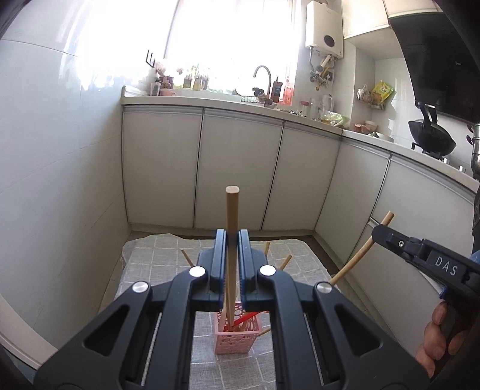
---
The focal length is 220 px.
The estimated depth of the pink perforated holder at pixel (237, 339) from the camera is 225 mm.
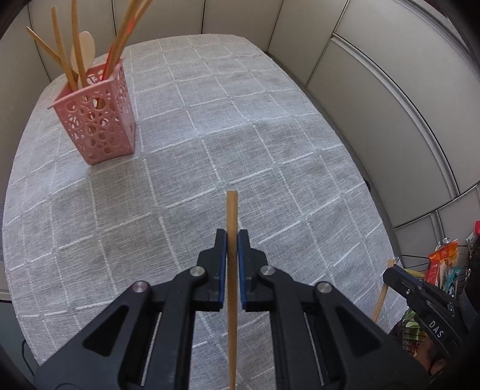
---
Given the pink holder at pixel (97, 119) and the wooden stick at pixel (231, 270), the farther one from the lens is the pink holder.
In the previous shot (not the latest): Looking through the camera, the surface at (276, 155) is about 888 mm away.
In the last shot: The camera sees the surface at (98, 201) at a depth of 161 mm.
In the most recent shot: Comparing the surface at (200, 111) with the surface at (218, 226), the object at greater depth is the surface at (200, 111).
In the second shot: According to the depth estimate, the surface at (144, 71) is 264 mm from the camera.
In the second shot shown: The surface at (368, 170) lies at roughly 555 mm from the camera.
